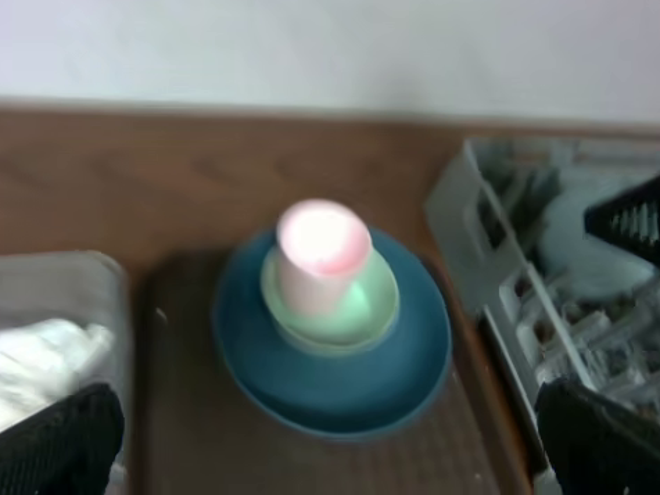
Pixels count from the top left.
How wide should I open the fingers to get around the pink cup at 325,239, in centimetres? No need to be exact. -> 7 centimetres
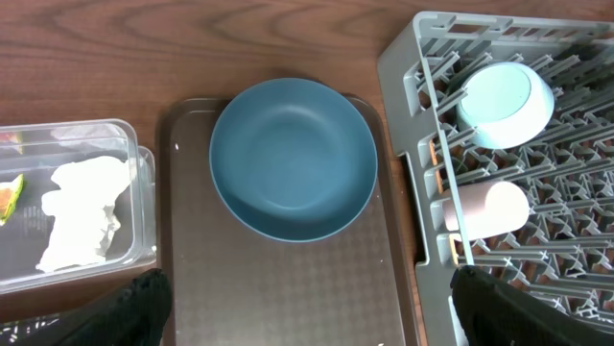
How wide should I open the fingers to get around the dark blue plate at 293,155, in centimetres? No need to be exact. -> 20 centimetres
